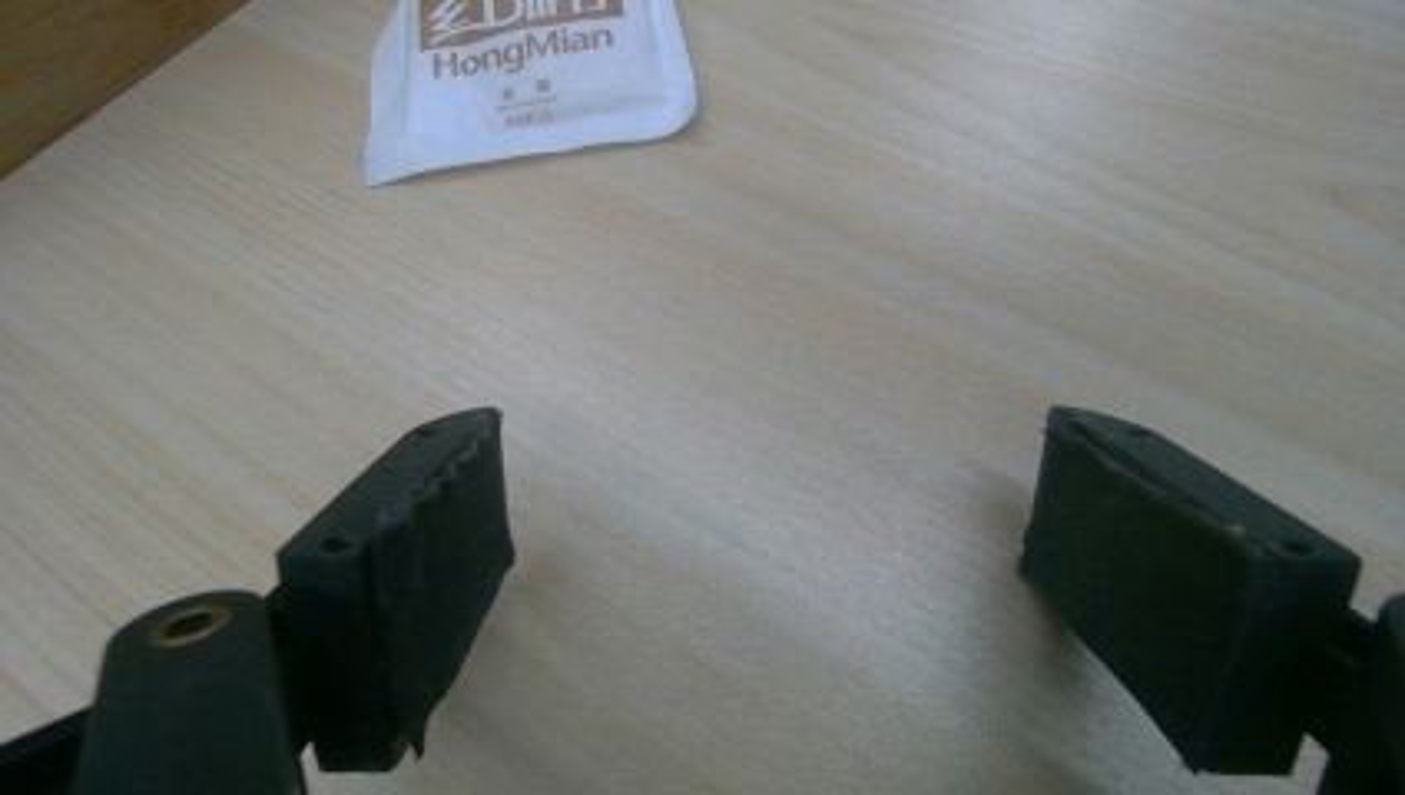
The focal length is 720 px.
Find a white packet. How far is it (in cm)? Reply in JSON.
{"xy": [508, 77], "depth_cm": 14.7}
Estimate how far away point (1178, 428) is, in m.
0.112
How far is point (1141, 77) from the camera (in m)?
0.145
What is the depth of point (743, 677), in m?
0.100
